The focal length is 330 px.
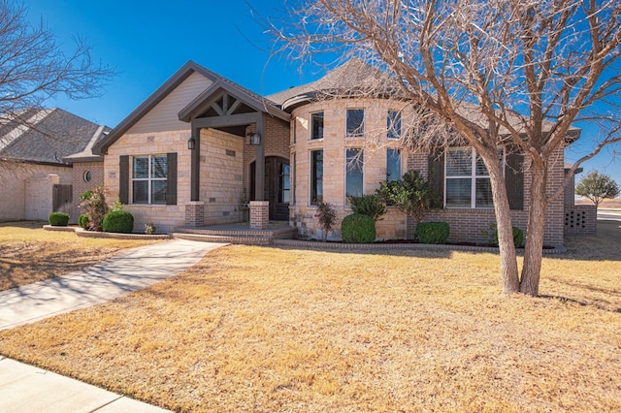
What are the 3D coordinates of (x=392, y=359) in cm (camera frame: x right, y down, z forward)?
(77, 144, 313)

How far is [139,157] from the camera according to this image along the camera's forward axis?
12.9m

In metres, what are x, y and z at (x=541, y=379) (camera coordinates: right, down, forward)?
(1.95, 1.46, 2.80)

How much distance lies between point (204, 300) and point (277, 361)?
214 cm

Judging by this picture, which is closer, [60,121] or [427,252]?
[427,252]

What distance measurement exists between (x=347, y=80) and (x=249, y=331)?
8356 mm

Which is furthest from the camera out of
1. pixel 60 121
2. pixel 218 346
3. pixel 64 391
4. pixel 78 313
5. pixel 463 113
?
pixel 60 121

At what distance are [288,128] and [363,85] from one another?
7.36m

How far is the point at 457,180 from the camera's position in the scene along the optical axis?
10.4 meters

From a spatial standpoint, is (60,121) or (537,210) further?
(60,121)

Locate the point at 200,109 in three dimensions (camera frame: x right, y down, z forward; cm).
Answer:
(-373, -330, 1126)

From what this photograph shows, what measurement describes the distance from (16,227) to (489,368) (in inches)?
747

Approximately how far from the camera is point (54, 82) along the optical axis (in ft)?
28.8

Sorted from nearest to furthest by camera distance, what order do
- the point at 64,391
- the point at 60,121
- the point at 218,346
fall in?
the point at 64,391
the point at 218,346
the point at 60,121

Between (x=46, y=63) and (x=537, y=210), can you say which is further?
(x=46, y=63)

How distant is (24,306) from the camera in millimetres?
4629

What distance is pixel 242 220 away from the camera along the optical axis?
14.0 m

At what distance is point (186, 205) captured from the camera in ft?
38.0

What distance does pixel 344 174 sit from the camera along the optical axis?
1028cm

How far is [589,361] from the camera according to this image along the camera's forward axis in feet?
10.2

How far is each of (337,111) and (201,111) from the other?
490 centimetres

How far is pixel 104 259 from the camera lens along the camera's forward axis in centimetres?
784

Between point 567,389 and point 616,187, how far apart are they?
39057 millimetres
